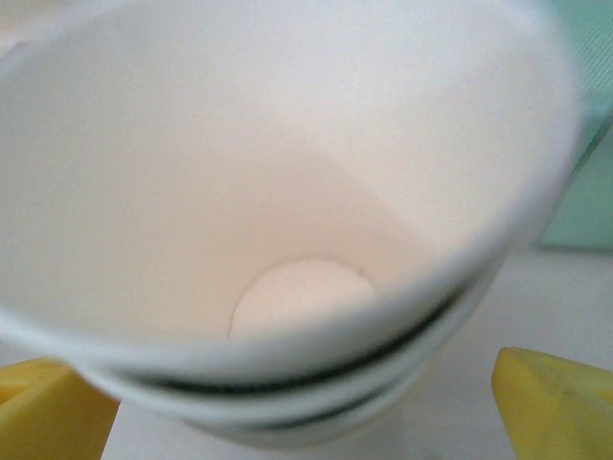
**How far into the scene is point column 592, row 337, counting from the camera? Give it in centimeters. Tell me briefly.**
The camera is separated from point column 592, row 337 by 16.8 cm.

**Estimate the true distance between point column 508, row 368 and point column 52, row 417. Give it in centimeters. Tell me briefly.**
Straight-line distance, point column 508, row 368 to point column 52, row 417: 9.7 cm.

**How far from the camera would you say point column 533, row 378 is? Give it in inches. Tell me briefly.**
Looking through the camera, point column 533, row 378 is about 3.1 in away.

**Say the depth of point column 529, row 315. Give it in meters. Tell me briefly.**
The camera sees point column 529, row 315 at a depth of 0.178 m.

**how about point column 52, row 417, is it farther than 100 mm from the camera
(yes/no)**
No

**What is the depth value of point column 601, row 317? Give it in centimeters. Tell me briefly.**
Point column 601, row 317 has a depth from the camera of 17.3 cm.

